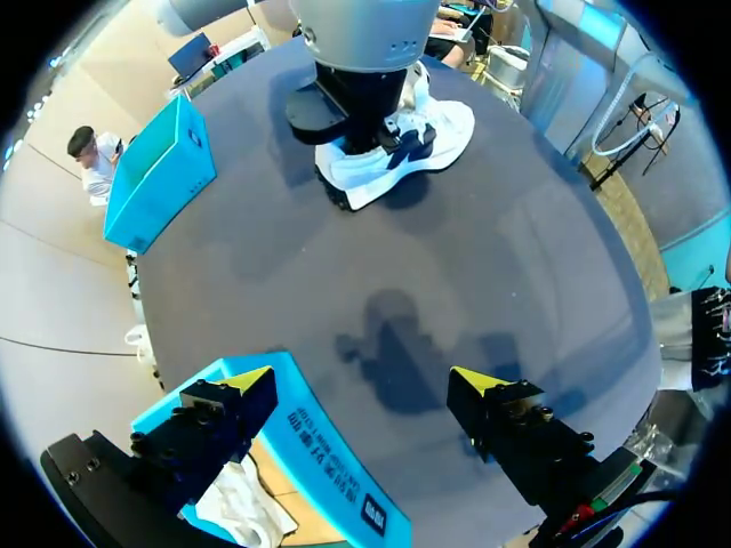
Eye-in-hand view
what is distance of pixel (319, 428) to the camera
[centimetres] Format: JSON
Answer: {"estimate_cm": 25.9}
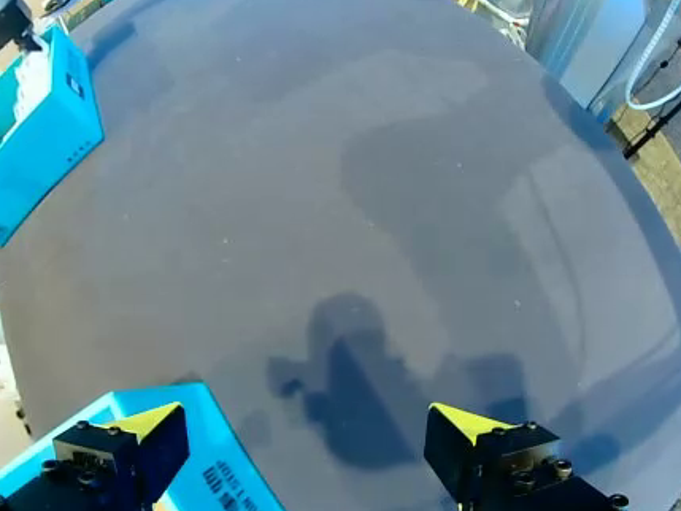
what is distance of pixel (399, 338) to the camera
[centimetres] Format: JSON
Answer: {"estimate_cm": 31.0}
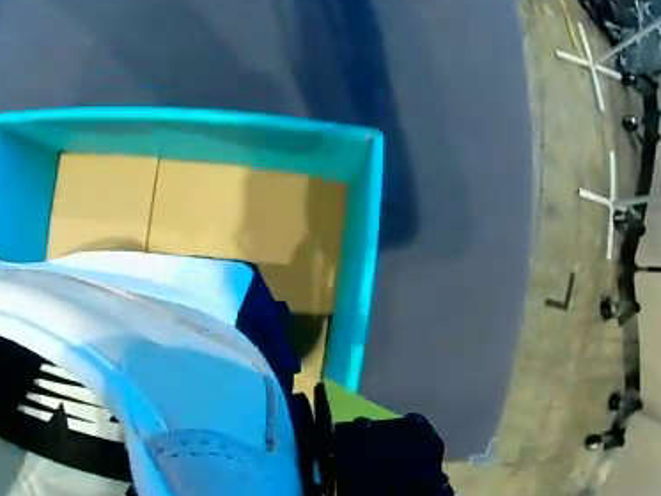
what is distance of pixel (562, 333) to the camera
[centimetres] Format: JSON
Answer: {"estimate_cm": 125.4}
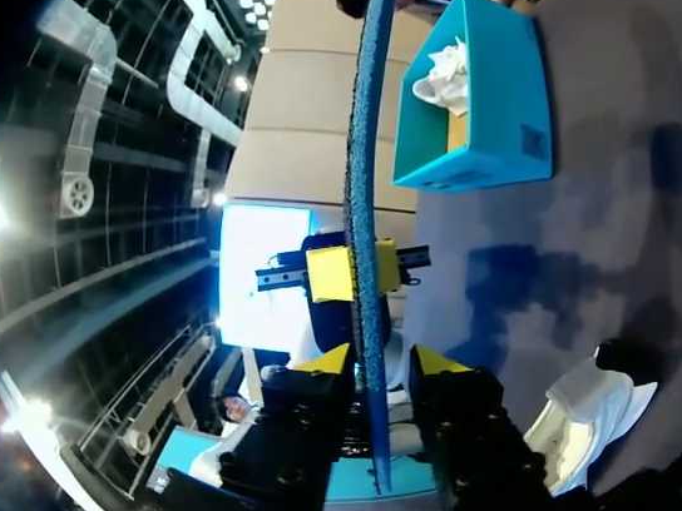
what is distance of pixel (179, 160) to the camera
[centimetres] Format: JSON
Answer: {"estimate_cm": 422.2}
